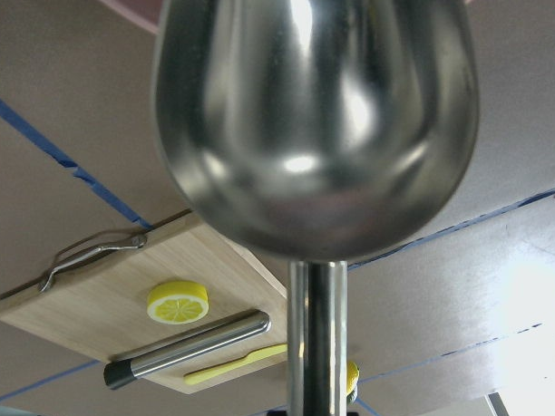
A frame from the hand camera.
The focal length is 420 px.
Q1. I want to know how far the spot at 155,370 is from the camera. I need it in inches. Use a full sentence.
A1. The spot at 155,370 lies at roughly 19.3 inches from the camera.

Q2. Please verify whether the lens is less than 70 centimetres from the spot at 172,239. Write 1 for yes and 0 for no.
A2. 1

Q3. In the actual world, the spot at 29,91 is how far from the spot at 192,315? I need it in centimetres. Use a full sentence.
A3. The spot at 29,91 and the spot at 192,315 are 25.8 centimetres apart.

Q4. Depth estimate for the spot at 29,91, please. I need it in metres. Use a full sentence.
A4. The depth of the spot at 29,91 is 0.255 metres.

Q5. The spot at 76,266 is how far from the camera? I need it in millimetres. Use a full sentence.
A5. In this image, the depth of the spot at 76,266 is roughly 375 millimetres.

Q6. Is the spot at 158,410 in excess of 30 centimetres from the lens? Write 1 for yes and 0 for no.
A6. 1

